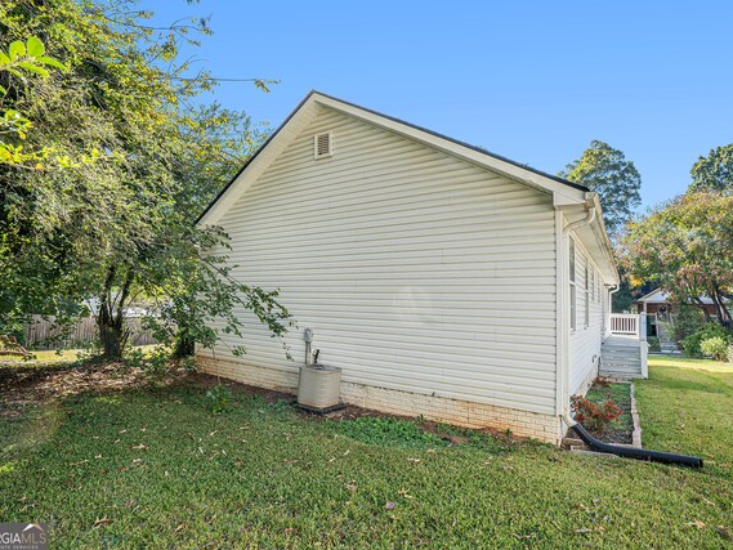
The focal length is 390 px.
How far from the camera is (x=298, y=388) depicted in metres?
7.37

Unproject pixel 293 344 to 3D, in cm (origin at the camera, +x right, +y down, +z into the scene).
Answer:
(-148, 141, 792)

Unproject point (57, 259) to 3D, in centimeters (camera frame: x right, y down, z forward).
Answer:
(-538, -27, 695)

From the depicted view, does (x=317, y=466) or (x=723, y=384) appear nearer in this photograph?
(x=317, y=466)

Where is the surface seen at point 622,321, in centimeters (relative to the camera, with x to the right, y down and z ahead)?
(1141, 206, 1690)

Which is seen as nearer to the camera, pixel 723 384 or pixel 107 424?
pixel 107 424

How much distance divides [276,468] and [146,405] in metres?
3.95

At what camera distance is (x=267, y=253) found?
8528mm

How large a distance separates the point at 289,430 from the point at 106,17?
676 centimetres

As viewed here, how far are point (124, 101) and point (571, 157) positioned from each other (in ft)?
149

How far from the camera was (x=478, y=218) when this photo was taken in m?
5.82

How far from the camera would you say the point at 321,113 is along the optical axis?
25.0 ft

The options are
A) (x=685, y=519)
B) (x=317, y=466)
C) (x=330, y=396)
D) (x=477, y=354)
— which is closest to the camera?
(x=685, y=519)

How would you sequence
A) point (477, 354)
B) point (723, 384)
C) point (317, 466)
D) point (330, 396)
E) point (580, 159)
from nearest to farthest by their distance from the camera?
point (317, 466), point (477, 354), point (330, 396), point (723, 384), point (580, 159)

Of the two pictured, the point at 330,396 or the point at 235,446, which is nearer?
the point at 235,446

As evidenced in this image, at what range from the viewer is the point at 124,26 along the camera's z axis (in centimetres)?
634

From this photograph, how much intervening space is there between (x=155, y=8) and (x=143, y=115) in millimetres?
1817

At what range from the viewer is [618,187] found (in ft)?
130

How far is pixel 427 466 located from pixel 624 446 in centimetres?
274

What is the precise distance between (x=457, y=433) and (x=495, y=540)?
2.57m

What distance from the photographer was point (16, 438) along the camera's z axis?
5.28m

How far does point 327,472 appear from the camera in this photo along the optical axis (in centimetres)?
420

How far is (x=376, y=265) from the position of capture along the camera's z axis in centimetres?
678
